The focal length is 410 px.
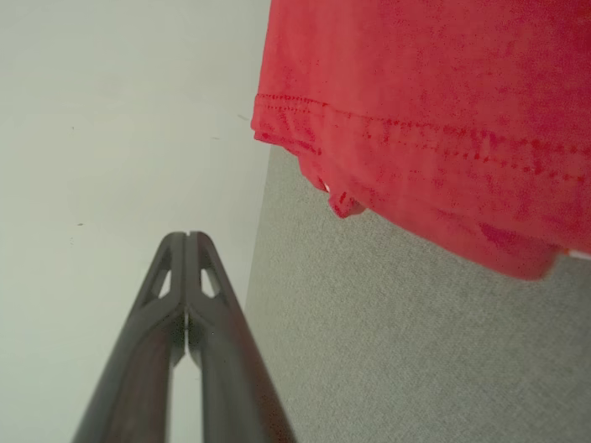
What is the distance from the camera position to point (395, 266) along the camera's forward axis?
16.9cm

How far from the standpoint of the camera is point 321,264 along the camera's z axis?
0.714ft

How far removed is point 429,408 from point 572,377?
5.0 cm

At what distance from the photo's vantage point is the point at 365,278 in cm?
18.4

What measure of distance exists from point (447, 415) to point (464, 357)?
2.1 centimetres

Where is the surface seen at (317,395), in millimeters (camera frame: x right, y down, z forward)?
(10, 87, 217)

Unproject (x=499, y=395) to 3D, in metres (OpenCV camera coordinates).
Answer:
(0.056, 0.049, 0.132)

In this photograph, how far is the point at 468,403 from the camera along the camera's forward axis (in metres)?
0.14

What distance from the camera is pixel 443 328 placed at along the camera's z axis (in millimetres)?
148

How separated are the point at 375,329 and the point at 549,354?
0.07 m

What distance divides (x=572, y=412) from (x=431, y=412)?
1.84 inches

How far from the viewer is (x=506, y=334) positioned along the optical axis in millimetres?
130

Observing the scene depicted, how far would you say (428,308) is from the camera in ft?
0.51

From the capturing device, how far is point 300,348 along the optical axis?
23.7 centimetres

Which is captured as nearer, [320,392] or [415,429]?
[415,429]

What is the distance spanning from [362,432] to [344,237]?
0.08 m

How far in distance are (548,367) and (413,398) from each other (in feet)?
0.17

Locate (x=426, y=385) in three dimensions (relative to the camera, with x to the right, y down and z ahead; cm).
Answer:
(4.3, 5.5, 15.4)

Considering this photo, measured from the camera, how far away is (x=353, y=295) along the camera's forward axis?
19.2 cm
